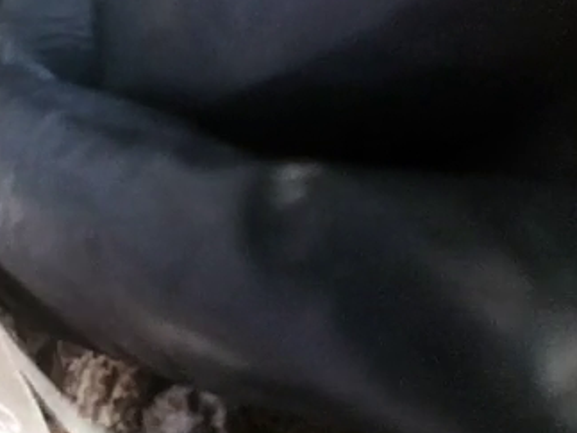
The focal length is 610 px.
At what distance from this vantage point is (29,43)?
8.4 cm

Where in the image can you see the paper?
(363, 99)

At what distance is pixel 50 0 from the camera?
0.276ft

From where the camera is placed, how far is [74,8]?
82 mm

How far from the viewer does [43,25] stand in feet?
0.276

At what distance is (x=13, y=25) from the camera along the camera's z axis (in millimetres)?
86

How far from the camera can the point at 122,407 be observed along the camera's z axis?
117 millimetres

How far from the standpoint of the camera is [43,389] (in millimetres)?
110
